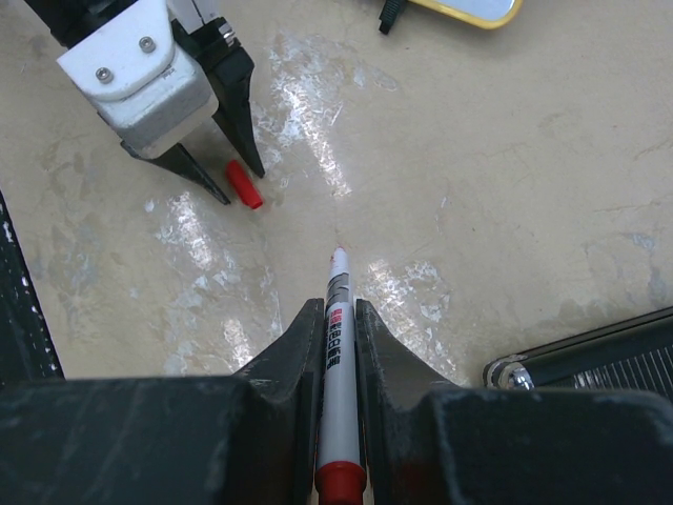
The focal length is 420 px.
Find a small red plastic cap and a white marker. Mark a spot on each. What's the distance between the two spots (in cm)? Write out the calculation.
Small red plastic cap: at (235, 173), depth ≈ 32.5 cm
White marker: at (340, 473), depth ≈ 8.2 cm
Gap in the image plane ≈ 14.0 cm
Depth gap = 32.5 - 8.2 = 24.3 cm
Total distance = √(gap in the image plane² + depth gap²) = √(14.0² + 24.3²) = 28.0 cm
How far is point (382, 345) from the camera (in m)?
0.10
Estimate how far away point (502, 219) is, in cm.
32.8
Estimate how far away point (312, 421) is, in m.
0.09
